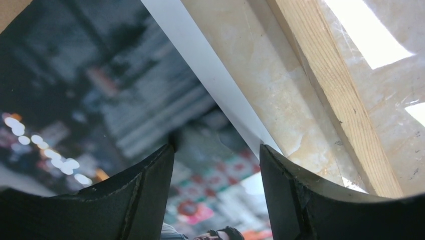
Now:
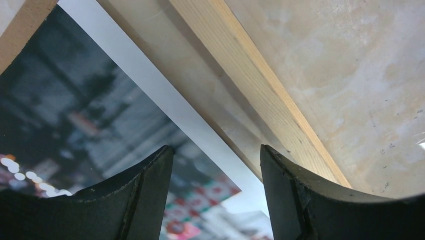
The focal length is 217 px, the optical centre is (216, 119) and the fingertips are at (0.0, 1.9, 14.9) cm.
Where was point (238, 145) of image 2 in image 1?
[268, 118]
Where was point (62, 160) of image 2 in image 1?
[73, 123]
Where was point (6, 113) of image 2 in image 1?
[18, 64]
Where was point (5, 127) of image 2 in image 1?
[15, 80]
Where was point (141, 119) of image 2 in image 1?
[168, 80]
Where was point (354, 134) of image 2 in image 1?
[391, 112]
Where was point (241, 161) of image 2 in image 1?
[270, 136]
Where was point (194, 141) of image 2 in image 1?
[223, 110]
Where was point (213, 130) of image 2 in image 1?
[245, 98]
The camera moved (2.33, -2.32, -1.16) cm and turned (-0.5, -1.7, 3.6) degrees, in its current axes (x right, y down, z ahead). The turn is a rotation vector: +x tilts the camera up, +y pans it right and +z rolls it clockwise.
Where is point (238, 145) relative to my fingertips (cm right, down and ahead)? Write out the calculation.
In image 1: (268, 118)
Lens distortion: small
Corrected for the turn = (268, 118) rotated by (0.5, 1.7, -3.6) degrees = (275, 113)
Parallax in x = 275 - 238 = 37 px
Pixels from centre = 275 - 216 = 59 px
Depth = (focal length · move right - pixels from centre · move ahead) / parallax = (217 · 2.33 - 59 · (-1.16)) / 37 = (505.61 - (-68.44)) / 37 = 574.05 / 37 = 15.5 cm
Right of the camera = (x - centre x) · depth / focal length = (238 - 216) · 15.5 / 217 = 1.6 cm
Down from the camera = (y - centre y) · depth / focal length = (145 - 119) · 15.5 / 217 = 1.9 cm
From the fingertips = (right, down, depth) - fingertips = (1.6, 1.9, 15.5) - (0.0, 1.9, 14.9) = (1.6, 0.0, 0.6) cm
Between the fingers? yes
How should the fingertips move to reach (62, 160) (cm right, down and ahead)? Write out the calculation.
In image 1: (73, 123)
Lens distortion: small
Corrected for the turn = (73, 123) rotated by (0.5, 1.7, -3.6) degrees = (83, 130)
Parallax in y = 130 - 160 = -30 px
Pixels from centre = 130 - 119 = 11 px
Depth = (focal length · move down - pixels from centre · move ahead) / parallax = (217 · (-2.32) - 11 · (-1.16)) / (-30) = (-503.44 - (-12.76)) / (-30) = -490.68 / (-30) = 16.4 cm
Right of the camera = (x - centre x) · depth / focal length = (62 - 216) · 16.4 / 217 = -11.6 cm
Down from the camera = (y - centre y) · depth / focal length = (160 - 119) · 16.4 / 217 = 3.1 cm
From the fingertips = (right, down, depth) - fingertips = (-11.6, 3.1, 16.4) - (0.0, 1.9, 14.9) = (-11.6, 1.2, 1.5) cm
Between the fingers? no
